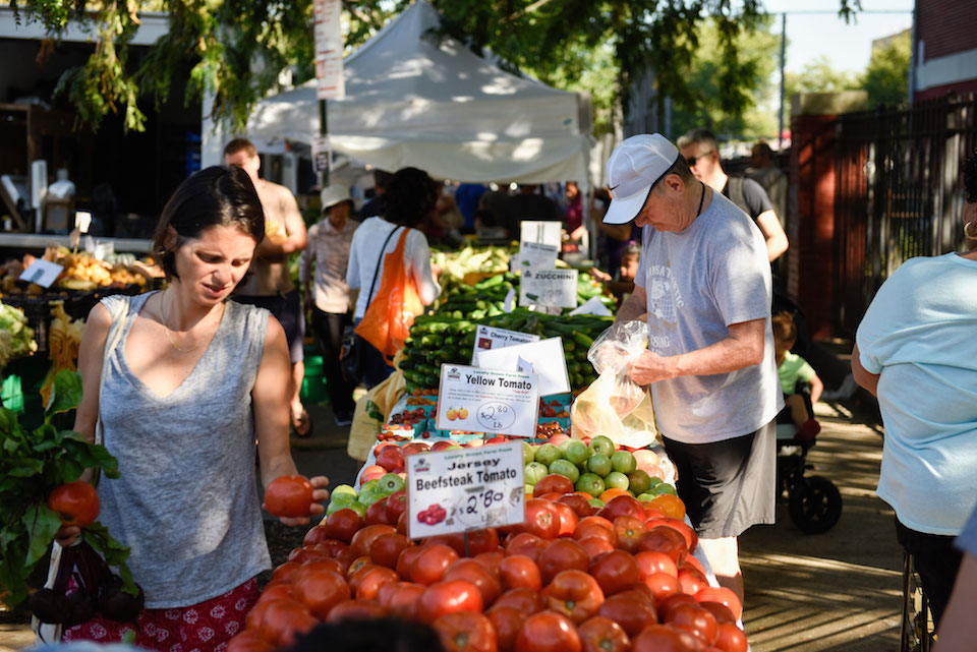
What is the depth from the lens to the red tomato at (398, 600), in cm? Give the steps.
Opposite edges: (377, 593), (423, 593)
Physical size across the view ≈ 9.2 cm
Apparent size = 423 − 377 = 46 px
Focal length ≈ 950 px
Depth = focal length × physical size / apparent size = 950 × 9.2 / 46 = 190.0 cm
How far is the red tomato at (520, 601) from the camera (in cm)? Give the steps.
Opposite edges: (496, 600), (543, 607)
Physical size across the view ≈ 9.6 cm
Apparent size = √((543 − 496)² + (607 − 600)²) = 48 px
Depth = focal length × physical size / apparent size = 950 × 9.6 / 48 = 190.0 cm
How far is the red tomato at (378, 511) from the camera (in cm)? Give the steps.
Opposite edges: (364, 520), (395, 520)
Physical size across the view ≈ 8.7 cm
Apparent size = 395 − 364 = 31 px
Depth = focal length × physical size / apparent size = 950 × 8.7 / 31 = 266.6 cm
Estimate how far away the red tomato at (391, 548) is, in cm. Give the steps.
Opposite edges: (396, 532), (377, 564)
Physical size across the view ≈ 8.8 cm
Apparent size = √((396 − 377)² + (564 − 532)²) = 37 px
Depth = focal length × physical size / apparent size = 950 × 8.8 / 37 = 225.9 cm
